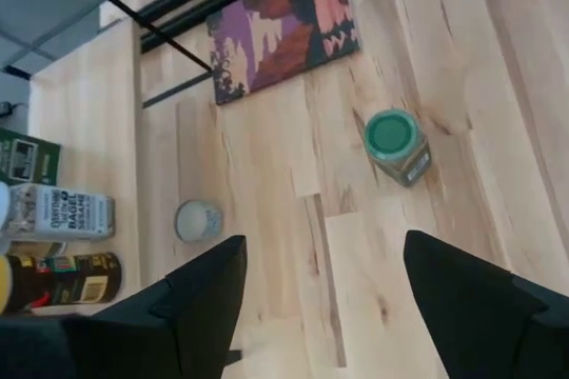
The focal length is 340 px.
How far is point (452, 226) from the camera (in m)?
0.346
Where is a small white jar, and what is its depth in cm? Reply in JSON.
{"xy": [198, 220], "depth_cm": 44.2}
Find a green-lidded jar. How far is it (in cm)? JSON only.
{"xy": [396, 146], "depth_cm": 27.4}
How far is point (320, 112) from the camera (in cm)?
43.0
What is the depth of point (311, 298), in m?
0.396
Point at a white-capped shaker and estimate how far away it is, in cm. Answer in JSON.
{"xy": [28, 208], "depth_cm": 27.3}
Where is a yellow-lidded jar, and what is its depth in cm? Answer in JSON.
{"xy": [19, 283], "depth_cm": 24.7}
